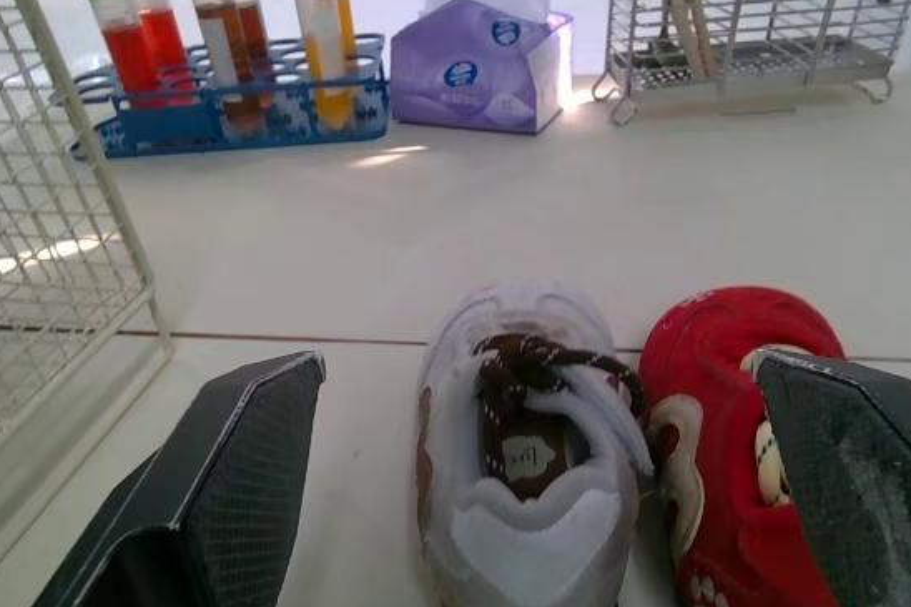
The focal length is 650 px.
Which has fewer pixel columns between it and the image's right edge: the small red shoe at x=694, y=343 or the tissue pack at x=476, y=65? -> The small red shoe.
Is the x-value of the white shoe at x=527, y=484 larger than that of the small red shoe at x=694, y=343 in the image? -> No.
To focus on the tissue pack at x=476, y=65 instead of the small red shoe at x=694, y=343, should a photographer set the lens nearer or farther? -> Farther.
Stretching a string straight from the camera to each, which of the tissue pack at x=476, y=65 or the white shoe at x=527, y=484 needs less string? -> The white shoe.
